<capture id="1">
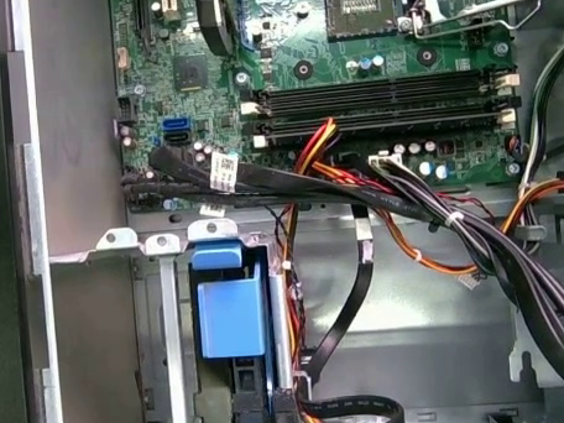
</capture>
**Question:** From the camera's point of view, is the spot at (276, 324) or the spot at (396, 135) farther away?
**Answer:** The spot at (396, 135)

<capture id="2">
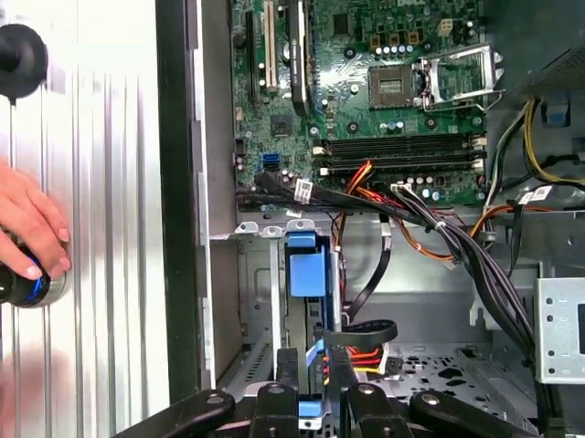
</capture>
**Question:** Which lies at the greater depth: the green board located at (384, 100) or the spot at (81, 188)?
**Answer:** The spot at (81, 188)

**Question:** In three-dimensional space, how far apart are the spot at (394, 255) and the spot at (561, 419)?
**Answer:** Approx. 0.193 m

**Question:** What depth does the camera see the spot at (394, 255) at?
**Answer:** Approx. 0.371 m

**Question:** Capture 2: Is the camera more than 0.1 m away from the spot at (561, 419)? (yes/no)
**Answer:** Yes

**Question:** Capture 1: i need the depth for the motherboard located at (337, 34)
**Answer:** Approx. 0.307 m

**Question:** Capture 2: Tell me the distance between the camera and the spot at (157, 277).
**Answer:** Approx. 0.398 m

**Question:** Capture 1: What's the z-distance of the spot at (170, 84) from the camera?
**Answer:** Approx. 0.309 m

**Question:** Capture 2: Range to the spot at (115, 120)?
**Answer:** Approx. 0.405 m

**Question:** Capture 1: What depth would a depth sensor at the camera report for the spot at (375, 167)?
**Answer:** Approx. 0.278 m

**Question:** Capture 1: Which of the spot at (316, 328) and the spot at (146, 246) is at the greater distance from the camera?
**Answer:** The spot at (316, 328)

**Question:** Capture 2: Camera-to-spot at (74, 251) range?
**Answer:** Approx. 0.411 m

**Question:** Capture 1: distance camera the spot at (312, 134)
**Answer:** Approx. 0.282 m

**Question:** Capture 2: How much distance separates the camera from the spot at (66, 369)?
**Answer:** Approx. 0.413 m

